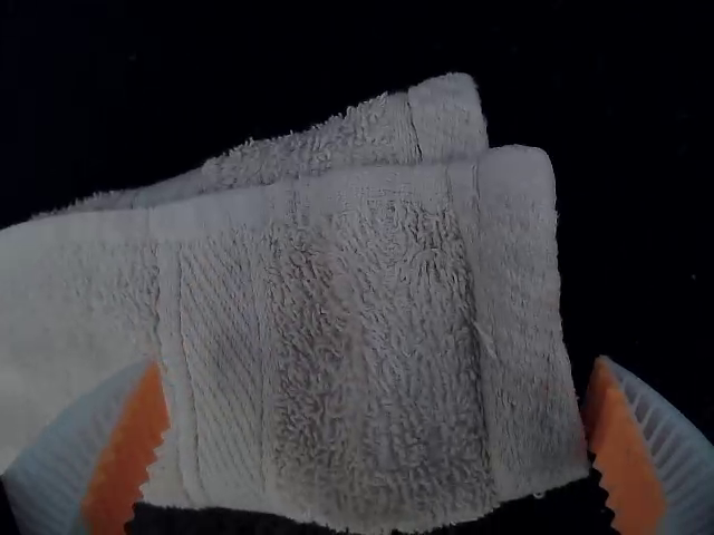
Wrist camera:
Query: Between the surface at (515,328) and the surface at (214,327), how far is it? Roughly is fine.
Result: About 6 centimeters.
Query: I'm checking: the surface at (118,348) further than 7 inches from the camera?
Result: No.
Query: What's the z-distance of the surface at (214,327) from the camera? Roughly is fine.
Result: About 13 centimeters.
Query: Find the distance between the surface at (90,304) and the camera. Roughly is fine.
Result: About 14 centimeters.
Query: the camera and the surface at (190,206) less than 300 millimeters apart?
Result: Yes.
